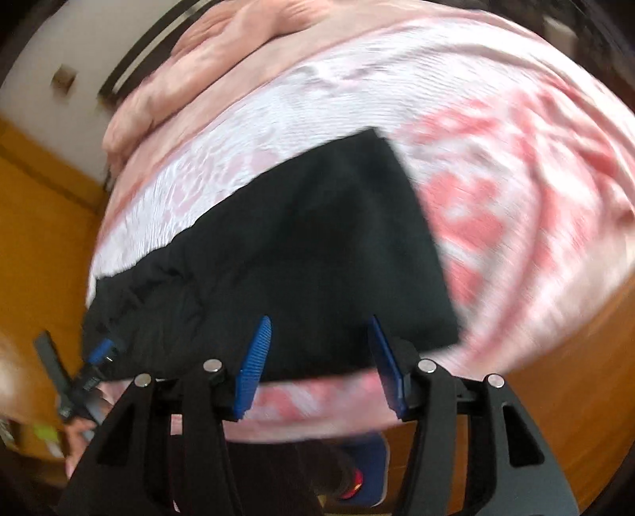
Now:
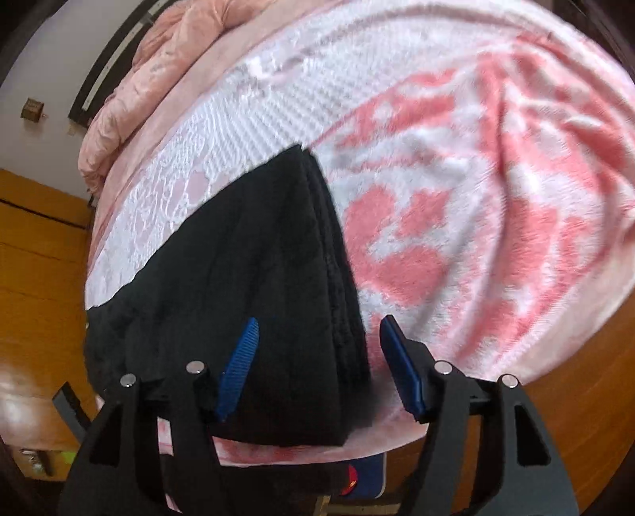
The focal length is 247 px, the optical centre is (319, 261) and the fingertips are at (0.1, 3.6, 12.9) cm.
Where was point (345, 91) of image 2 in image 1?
[413, 102]
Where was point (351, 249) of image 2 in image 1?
[430, 212]
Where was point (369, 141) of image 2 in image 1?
[437, 141]
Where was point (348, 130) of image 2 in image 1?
[418, 130]
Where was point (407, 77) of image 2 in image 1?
[463, 100]
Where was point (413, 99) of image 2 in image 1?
[468, 116]
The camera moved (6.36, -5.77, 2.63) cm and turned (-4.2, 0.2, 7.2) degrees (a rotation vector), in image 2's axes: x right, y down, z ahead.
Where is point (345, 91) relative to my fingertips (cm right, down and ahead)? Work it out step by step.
Match in image 1: (413, 102)
Lens distortion: too large to triangulate
Estimated depth ~ 20.8 cm
Right of the camera ~ 2.6 cm
Down from the camera ~ -17.4 cm
From the fingertips = (right, down, depth) - fingertips = (2.6, -17.4, 20.8) - (0.1, 3.6, 12.9) = (2.5, -21.0, 7.9) cm
Is that point where the fingertips would close? no
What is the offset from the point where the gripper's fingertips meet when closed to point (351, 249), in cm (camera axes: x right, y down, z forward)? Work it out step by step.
Match in image 1: (430, 212)
Lens distortion: too large to triangulate
Estimated depth ~ 15.2 cm
Right of the camera = (x - centre x) * depth / focal length = (351 - 319) * 15.2 / 247 = 2.0 cm
Down from the camera = (y - centre y) * depth / focal length = (249 - 261) * 15.2 / 247 = -0.7 cm
From the fingertips = (right, down, depth) - fingertips = (2.0, -0.7, 15.2) - (0.1, 3.6, 12.9) = (1.9, -4.3, 2.3) cm
Is that point where the fingertips would close? no
